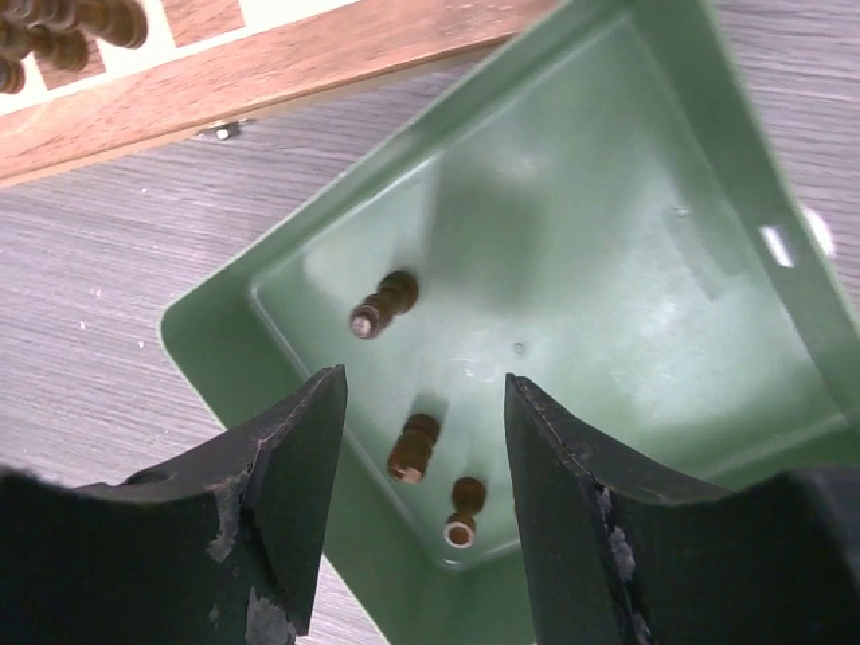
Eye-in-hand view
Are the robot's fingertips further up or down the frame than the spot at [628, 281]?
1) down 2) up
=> 1) down
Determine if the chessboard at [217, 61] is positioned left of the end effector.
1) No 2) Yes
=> 2) Yes
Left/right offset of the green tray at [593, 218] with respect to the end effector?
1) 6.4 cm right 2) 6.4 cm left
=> 1) 6.4 cm right
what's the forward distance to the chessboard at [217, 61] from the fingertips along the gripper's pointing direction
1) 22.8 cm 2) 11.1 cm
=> 2) 11.1 cm
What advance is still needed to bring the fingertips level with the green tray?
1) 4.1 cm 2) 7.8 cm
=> 2) 7.8 cm
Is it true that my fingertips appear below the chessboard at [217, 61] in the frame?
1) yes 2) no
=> 1) yes
